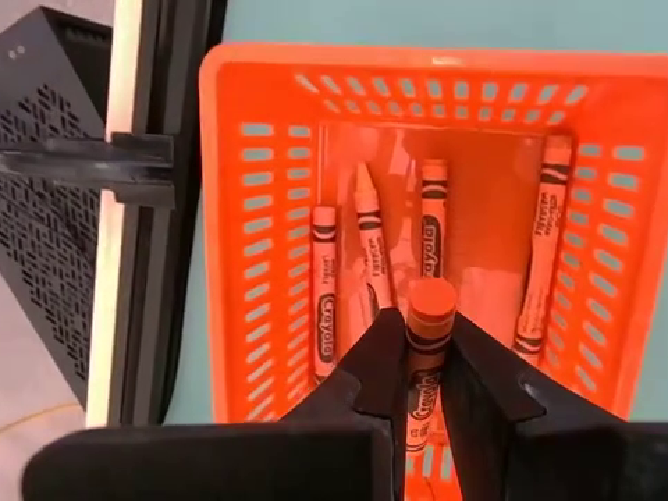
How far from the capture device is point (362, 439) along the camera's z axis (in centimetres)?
3.5

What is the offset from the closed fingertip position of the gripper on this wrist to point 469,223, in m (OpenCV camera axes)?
(0.023, -0.029, 0.038)

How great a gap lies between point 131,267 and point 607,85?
6.59 inches

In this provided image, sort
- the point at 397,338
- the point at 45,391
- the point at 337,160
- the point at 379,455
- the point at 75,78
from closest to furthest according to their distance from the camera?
the point at 379,455
the point at 397,338
the point at 337,160
the point at 75,78
the point at 45,391

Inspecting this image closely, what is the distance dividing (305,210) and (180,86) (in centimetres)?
5.8

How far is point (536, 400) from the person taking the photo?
0.201 ft

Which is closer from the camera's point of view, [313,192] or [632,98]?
[632,98]

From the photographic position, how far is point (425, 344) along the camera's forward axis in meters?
0.09

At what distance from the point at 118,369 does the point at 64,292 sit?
15.62 inches

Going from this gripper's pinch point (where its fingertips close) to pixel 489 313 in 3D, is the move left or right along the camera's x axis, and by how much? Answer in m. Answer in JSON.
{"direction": "right", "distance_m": 0.032}

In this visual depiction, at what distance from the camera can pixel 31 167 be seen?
154 millimetres

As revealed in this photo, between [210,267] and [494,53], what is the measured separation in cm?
8.4

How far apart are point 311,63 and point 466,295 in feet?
0.30

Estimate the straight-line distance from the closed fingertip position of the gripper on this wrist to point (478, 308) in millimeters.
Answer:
52

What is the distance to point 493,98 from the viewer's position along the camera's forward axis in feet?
0.36

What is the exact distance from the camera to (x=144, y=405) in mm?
200

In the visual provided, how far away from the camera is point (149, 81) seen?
15.7 centimetres

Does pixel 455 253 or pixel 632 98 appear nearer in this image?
pixel 632 98

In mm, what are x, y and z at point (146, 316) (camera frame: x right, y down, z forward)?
(-73, 26, 187)

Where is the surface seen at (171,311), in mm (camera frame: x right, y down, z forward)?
(-64, 24, 188)

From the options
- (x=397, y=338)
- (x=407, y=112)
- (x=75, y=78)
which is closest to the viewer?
(x=397, y=338)

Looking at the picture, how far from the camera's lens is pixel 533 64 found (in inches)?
3.43

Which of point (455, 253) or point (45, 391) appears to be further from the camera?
point (45, 391)

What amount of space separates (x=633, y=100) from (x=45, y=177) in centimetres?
17.2

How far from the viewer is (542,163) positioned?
13.2 cm

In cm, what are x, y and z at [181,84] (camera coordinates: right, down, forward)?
(-5.0, -5.5, 15.5)

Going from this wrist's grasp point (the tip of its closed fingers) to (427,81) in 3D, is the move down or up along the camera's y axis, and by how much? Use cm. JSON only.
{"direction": "up", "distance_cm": 5.9}
